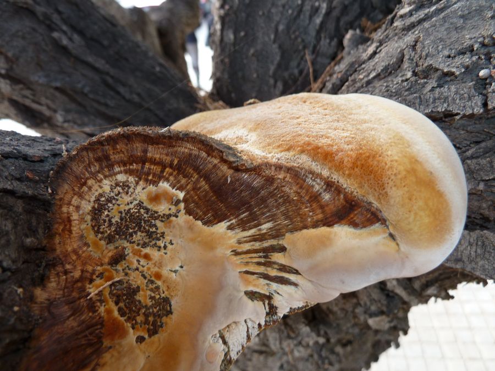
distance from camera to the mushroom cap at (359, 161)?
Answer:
Approximately 206 millimetres.
